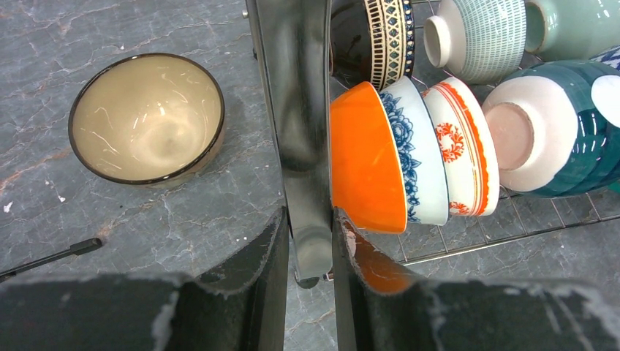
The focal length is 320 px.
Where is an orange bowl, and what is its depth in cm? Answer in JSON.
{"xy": [367, 175], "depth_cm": 19.5}
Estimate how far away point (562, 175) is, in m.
0.225
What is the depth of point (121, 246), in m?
0.296
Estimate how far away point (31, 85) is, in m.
0.346
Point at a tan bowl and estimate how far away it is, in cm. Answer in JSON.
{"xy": [147, 113], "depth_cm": 31.6}
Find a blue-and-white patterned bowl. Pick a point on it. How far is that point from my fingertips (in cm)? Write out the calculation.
Where the fingertips would meet: at (310, 216), depth ≈ 14.9 cm
Blue-and-white patterned bowl: at (401, 98), depth ≈ 21.1 cm
Ahead = object depth − fingertip depth = 21.1 − 14.9 = 6.2 cm
Right of the fingertips ≈ 6.0 cm
Down from the fingertips ≈ -7.1 cm
Straight-line distance = √(ahead² + right² + down²) = √(6.2² + 6.0² + (-7.1)²) = 11.2 cm
